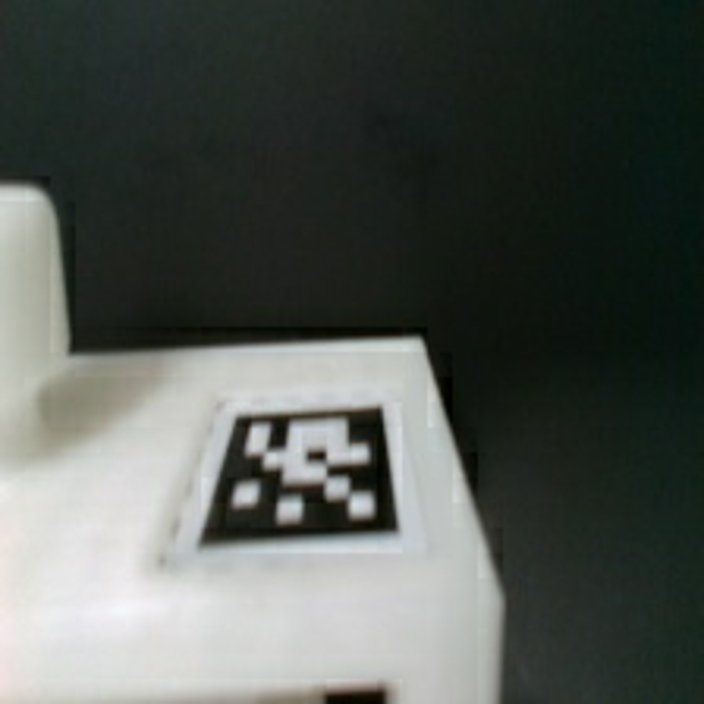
Point (337, 48) lies at roughly 8.5 centimetres from the camera.
Seen from the camera, point (322, 29) lies at a depth of 8.5 centimetres.
The camera sees point (306, 70) at a depth of 8.6 centimetres.
The depth at point (143, 48) is 8.5 centimetres.
The distance between the lens and point (240, 36) is 8.5 centimetres.
